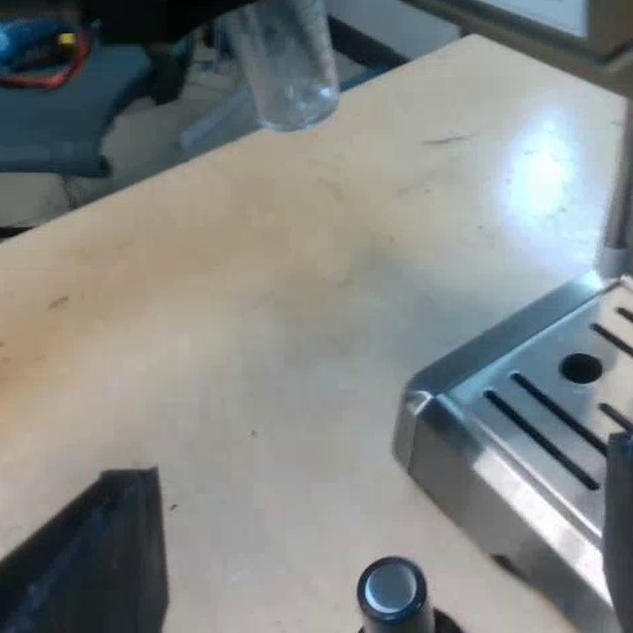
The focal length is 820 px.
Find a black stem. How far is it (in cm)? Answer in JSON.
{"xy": [394, 589], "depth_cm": 28.3}
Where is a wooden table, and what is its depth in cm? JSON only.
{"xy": [266, 299], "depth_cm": 51.6}
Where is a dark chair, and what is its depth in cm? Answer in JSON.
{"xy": [26, 111], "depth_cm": 135.5}
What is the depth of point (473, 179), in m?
0.579
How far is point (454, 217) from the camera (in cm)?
55.1
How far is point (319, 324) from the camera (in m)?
0.492
